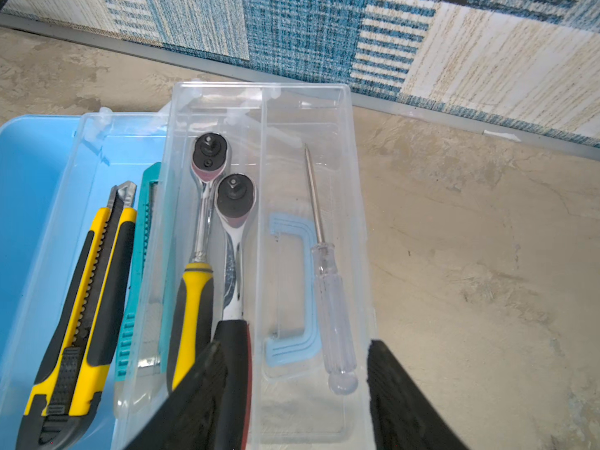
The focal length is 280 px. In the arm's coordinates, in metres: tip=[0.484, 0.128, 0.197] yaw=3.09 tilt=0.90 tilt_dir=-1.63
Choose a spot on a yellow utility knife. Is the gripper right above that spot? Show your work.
Yellow utility knife: pixel (63, 402)
Where the gripper would land: (292, 348)
Error right in the image ~ -0.131 m
Error up in the image ~ -0.024 m
Image right, in the arm's axes = (cos(yaw), sin(yaw)) = (cos(3.09), sin(3.09)) = (-0.999, 0.052)
Image up, in the arm's axes = (-sin(yaw), cos(yaw)) = (-0.052, -0.999)
Move = error right * image right + error up * image up = -0.131 * (-0.999, 0.052) + (-0.024) * (-0.052, -0.999) = (0.132, 0.017) m
New position = tip + move = (0.484, 0.128) + (0.132, 0.017) = (0.616, 0.145) m
Length of the move = sqrt(0.132**2 + 0.017**2) = 0.133 m
Lined up (within 0.02 m)? 0.133 >= 0.02, so no
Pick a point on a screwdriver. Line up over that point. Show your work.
Screwdriver: pixel (330, 294)
Where the gripper would land: (292, 348)
Error right in the image ~ 0.022 m
Error up in the image ~ 0.028 m
Image right, in the arm's axes = (cos(yaw), sin(yaw)) = (cos(3.09), sin(3.09)) = (-0.999, 0.052)
Image up, in the arm's axes = (-sin(yaw), cos(yaw)) = (-0.052, -0.999)
Move = error right * image right + error up * image up = 0.022 * (-0.999, 0.052) + 0.028 * (-0.052, -0.999) = (-0.023, -0.027) m
New position = tip + move = (0.484, 0.128) + (-0.023, -0.027) = (0.461, 0.101) m
Length of the move = sqrt((-0.023)**2 + (-0.027)**2) = 0.035 m
Lined up already (within 0.02 m)? 0.035 >= 0.02, so no
